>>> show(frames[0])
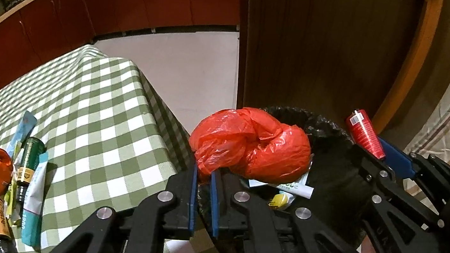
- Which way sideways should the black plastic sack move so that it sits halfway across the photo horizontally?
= left
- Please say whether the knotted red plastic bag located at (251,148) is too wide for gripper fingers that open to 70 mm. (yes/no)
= no
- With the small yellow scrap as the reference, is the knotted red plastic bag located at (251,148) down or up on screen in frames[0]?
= up
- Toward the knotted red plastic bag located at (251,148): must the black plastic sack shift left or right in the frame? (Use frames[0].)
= left
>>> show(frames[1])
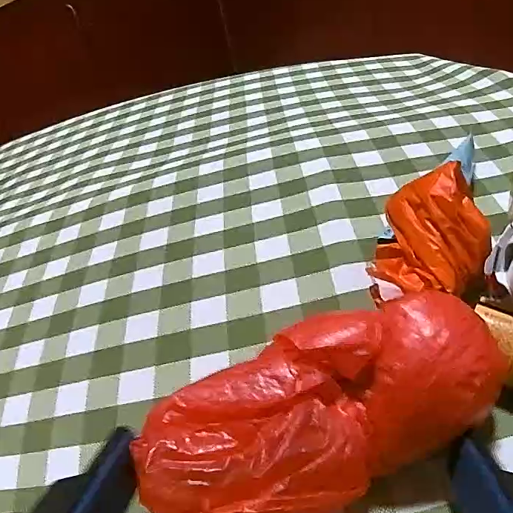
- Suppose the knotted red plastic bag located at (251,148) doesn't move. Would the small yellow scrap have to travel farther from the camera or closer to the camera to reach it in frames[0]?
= closer
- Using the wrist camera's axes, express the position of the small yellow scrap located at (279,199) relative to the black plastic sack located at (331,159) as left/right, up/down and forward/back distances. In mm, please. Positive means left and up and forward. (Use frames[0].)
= [88, -46, -10]
